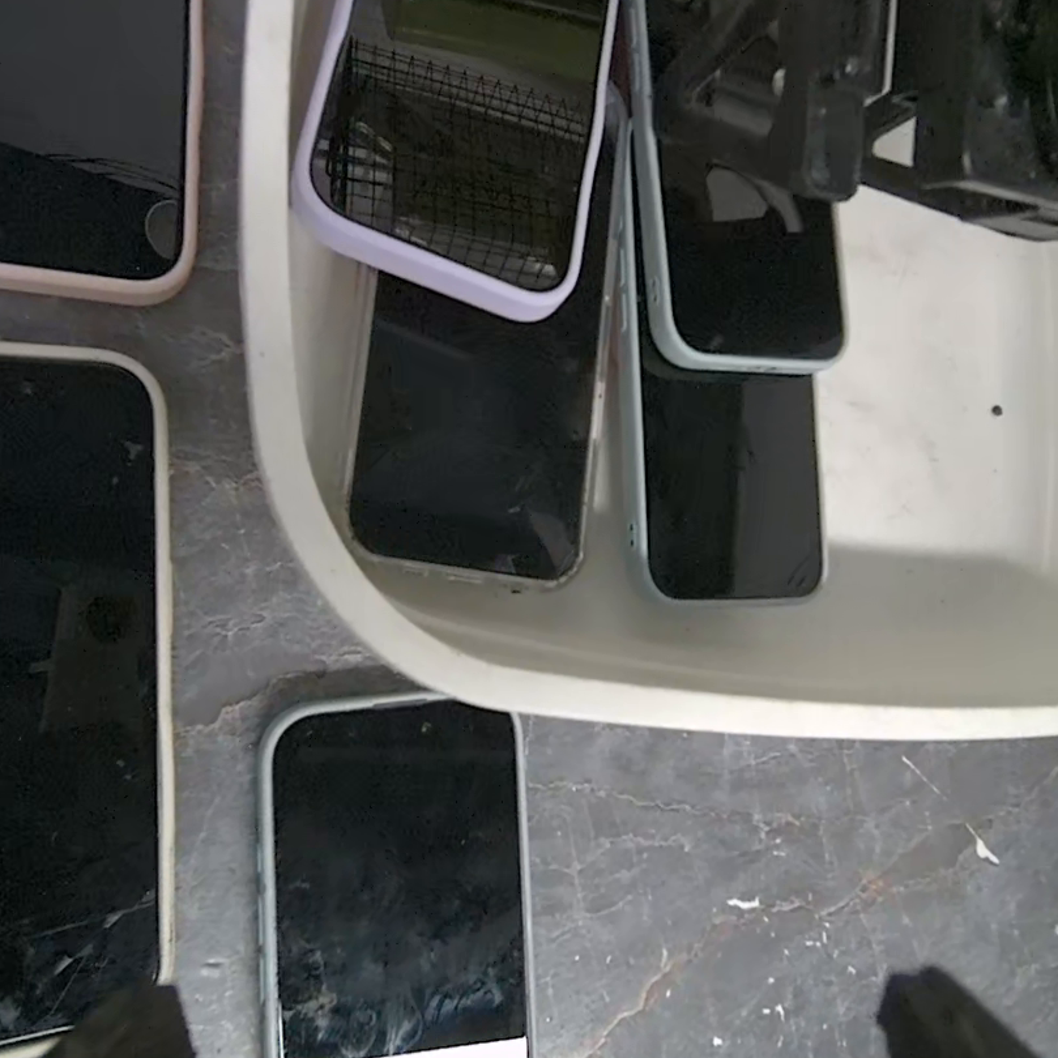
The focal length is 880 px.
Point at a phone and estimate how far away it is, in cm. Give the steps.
Pixel: (393, 832)
Edge pixels: (263, 995), (531, 988)
Apparent span = √((531 − 263)² + (995 − 988)²) = 268 px
Actual span ≈ 7.5 cm
Distance from the camera = focal length × actual span / apparent span = 880 × 7.5 / 268 = 24.6 cm
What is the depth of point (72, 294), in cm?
21.7
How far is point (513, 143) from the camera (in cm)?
23.8
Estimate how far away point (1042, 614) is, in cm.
35.3
